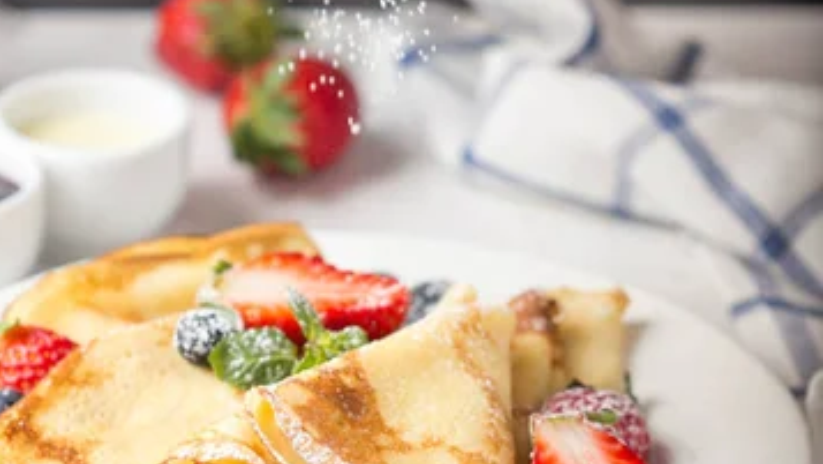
estimated width of the white bowl @ (107, 171): 6.1 cm
the folded thin pancake @ (386, 458) camera depth: 70.5 cm
